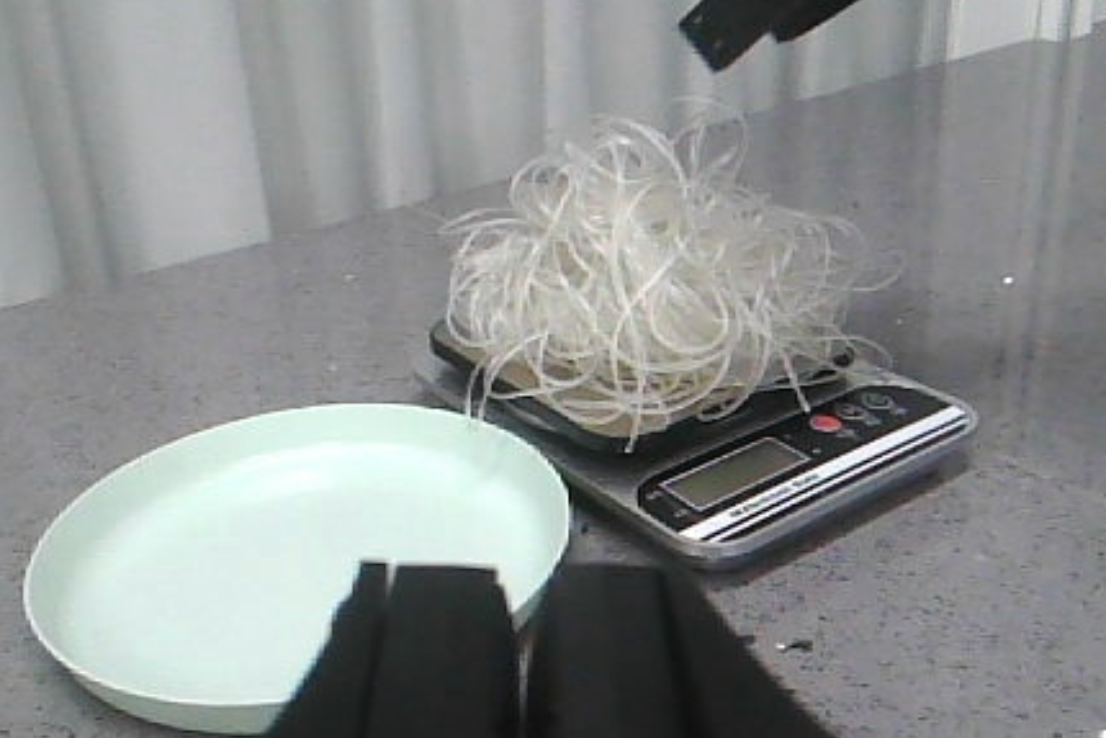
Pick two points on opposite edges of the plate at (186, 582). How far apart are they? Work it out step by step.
Actual size ~ 17.7 cm
Edge pixels: (54, 655), (535, 452)
Size in pixels = sqrt((535 - 54)**2 + (655 - 452)**2) = 522 px
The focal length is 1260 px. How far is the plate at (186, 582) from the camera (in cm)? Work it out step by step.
Depth = focal length * actual size / size in pixels = 1260 * 17.7 / 522 = 42.7 cm
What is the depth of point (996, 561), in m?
0.429
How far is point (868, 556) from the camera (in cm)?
43.5
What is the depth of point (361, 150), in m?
0.850
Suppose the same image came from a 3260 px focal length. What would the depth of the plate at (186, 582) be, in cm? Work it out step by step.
Depth = focal length * actual size / size in pixels = 3260 * 17.7 / 522 = 110.5 cm
